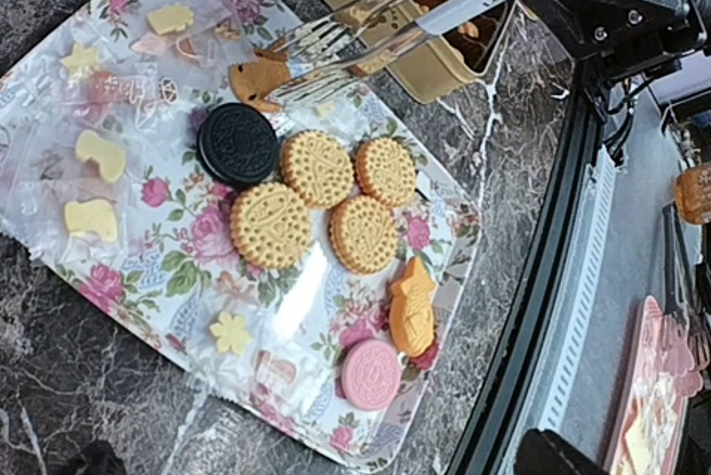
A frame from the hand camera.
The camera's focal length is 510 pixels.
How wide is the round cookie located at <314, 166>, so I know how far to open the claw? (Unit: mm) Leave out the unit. 48
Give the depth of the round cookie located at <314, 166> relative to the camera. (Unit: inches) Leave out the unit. 11.7
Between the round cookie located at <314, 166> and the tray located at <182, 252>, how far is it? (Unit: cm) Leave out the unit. 9.3
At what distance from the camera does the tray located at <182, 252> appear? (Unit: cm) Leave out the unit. 25.1
